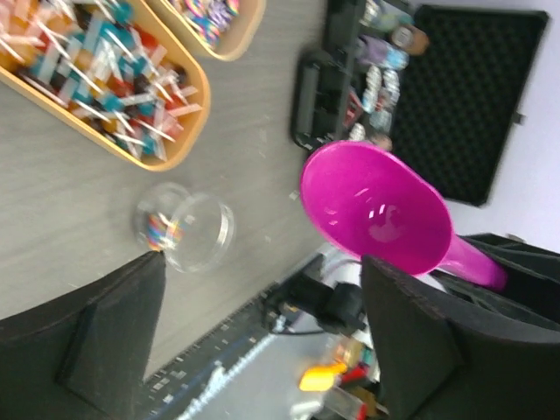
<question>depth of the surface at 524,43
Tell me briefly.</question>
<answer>The camera is 62.6 cm from the surface at 524,43.</answer>
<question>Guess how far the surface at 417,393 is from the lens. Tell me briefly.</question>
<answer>Roughly 9.1 cm.</answer>
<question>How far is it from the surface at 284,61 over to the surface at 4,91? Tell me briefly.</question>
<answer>It comes to 33.6 cm.</answer>
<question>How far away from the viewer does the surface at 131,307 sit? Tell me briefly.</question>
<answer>Close to 10.8 cm.</answer>
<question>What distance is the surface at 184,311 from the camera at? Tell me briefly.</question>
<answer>Roughly 48.1 cm.</answer>
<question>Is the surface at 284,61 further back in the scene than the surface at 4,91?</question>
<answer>Yes</answer>
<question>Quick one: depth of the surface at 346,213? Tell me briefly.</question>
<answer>Around 24.2 cm.</answer>
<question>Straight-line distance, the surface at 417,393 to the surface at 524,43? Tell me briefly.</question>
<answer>Looks like 72.2 cm.</answer>
